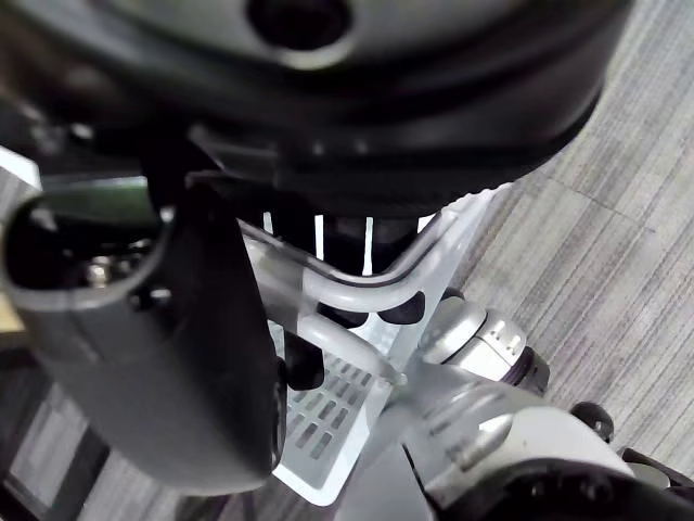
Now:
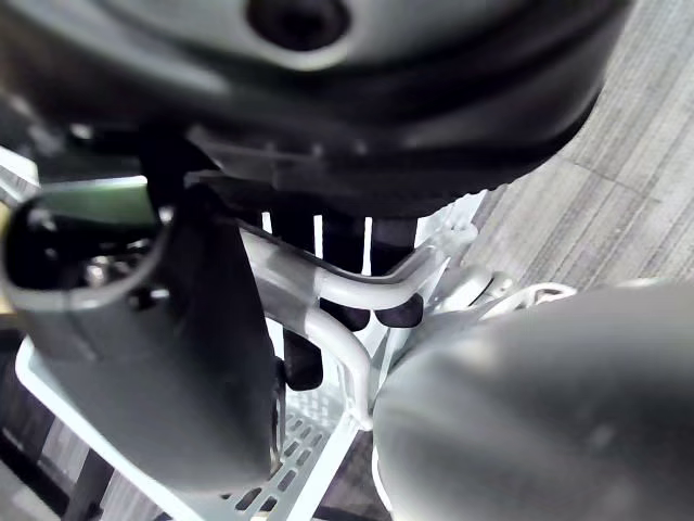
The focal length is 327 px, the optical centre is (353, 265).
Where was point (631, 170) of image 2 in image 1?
[629, 200]
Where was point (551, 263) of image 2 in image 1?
[552, 286]
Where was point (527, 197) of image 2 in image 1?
[531, 221]
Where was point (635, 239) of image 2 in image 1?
[632, 266]
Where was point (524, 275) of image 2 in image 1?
[526, 297]
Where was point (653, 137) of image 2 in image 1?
[649, 169]
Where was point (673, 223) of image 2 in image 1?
[667, 251]
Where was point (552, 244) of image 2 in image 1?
[553, 268]
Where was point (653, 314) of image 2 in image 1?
out of view
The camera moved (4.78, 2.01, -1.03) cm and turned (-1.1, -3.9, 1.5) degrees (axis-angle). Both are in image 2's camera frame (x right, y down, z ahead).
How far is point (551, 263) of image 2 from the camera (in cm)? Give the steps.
In image 1: (552, 286)
Lens distortion: small
Corrected for the turn = (552, 286) rotated by (1.1, 3.9, -1.5) degrees = (584, 275)
Parallax in x = 584 - 551 = 33 px
Pixels from centre = 584 - 353 = 231 px
Depth = (focal length * move right - pixels from centre * move ahead) / parallax = (327 * 4.78 - 231 * (-1.03)) / 33 = (1563.06 - (-237.93)) / 33 = 1800.99 / 33 = 54.6 cm
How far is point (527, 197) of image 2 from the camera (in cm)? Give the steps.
In image 1: (531, 221)
Lens distortion: small
Corrected for the turn = (531, 221) rotated by (1.1, 3.9, -1.5) degrees = (560, 207)
Parallax in x = 560 - 527 = 33 px
Pixels from centre = 560 - 353 = 207 px
Depth = (focal length * move right - pixels from centre * move ahead) / parallax = (327 * 4.78 - 207 * (-1.03)) / 33 = (1563.06 - (-213.21)) / 33 = 1776.27 / 33 = 53.8 cm
